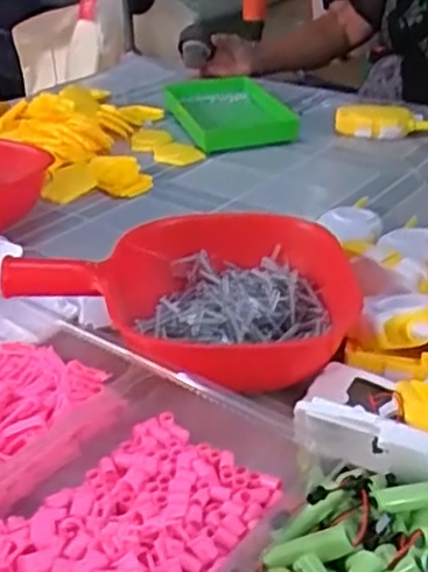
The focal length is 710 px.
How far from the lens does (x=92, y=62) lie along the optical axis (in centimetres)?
154.7

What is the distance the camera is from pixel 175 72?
1.349m

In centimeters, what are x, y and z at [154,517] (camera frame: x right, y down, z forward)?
(-3.7, 14.2, 43.3)

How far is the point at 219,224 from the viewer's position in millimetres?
676

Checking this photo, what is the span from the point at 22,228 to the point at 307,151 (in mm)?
422

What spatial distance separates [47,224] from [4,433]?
41.2 centimetres

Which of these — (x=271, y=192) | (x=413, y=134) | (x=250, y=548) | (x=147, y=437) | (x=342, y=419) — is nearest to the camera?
(x=250, y=548)

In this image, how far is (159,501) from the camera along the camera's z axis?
456 mm

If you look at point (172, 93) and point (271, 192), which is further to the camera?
point (172, 93)

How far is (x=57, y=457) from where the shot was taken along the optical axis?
48.6 centimetres

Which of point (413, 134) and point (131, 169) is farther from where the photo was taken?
point (413, 134)

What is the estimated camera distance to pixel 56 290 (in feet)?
1.904

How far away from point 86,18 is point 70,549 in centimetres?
129.9

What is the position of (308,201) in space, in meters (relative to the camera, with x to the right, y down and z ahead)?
(0.120, -0.107, 0.914)

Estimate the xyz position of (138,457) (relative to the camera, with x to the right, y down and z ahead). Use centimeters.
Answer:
(-5.2, 11.8, 48.7)

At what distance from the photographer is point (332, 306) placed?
2.086 ft

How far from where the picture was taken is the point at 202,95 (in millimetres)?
1209

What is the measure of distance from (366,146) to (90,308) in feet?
1.812

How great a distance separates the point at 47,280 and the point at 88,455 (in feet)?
0.489

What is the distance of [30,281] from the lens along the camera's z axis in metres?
0.574

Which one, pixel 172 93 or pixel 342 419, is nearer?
pixel 342 419

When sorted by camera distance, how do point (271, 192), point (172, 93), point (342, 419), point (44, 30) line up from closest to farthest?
point (342, 419) → point (271, 192) → point (172, 93) → point (44, 30)

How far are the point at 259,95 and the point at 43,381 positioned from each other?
0.810m
